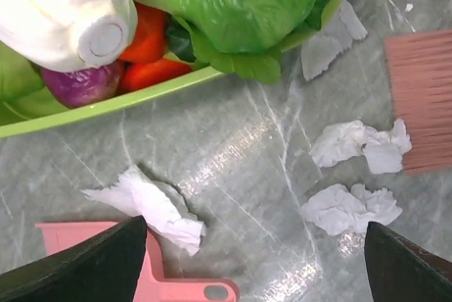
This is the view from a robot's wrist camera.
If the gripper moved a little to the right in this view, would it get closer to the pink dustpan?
no
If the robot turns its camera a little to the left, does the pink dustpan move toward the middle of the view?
yes
